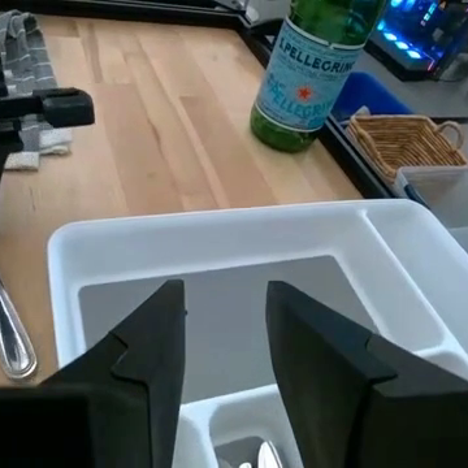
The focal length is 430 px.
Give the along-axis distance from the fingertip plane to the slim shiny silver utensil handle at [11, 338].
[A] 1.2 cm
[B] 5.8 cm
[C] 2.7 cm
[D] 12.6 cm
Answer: [D] 12.6 cm
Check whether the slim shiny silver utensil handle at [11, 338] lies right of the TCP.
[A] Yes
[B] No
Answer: [B] No
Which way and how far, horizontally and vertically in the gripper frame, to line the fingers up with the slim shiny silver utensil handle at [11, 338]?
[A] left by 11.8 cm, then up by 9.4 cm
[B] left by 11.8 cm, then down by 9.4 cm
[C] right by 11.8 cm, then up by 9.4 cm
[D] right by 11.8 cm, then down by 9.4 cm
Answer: [B] left by 11.8 cm, then down by 9.4 cm
